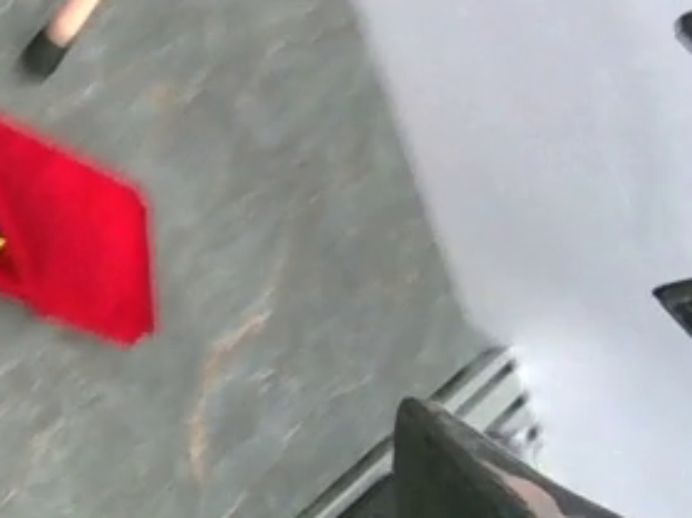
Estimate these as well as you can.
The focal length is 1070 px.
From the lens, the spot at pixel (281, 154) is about 28.3 in away.
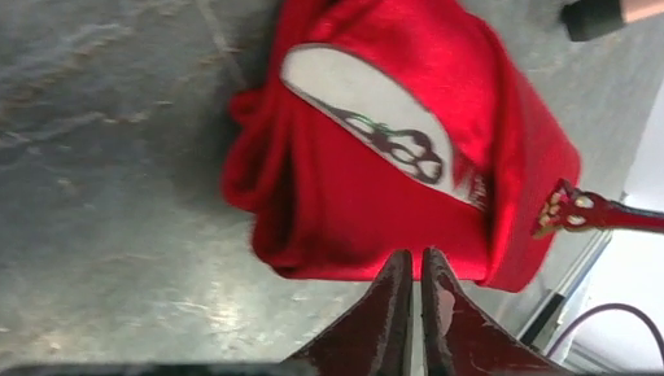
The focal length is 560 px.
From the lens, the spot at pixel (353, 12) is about 4.7 in away.
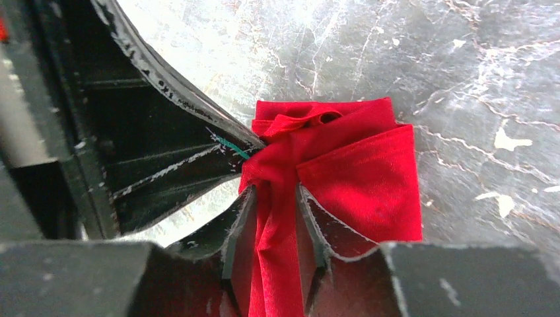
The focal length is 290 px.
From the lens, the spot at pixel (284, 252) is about 6.0 in away.
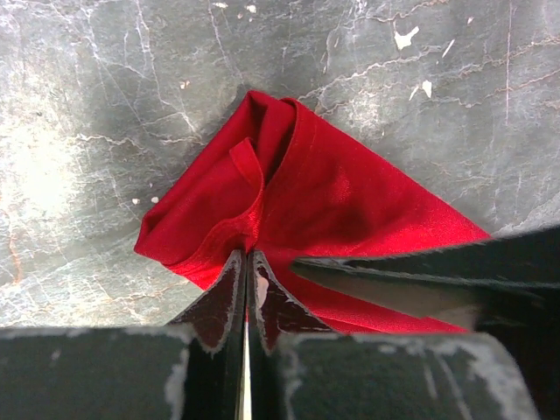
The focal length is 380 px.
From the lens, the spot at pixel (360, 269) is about 5.4 in away.
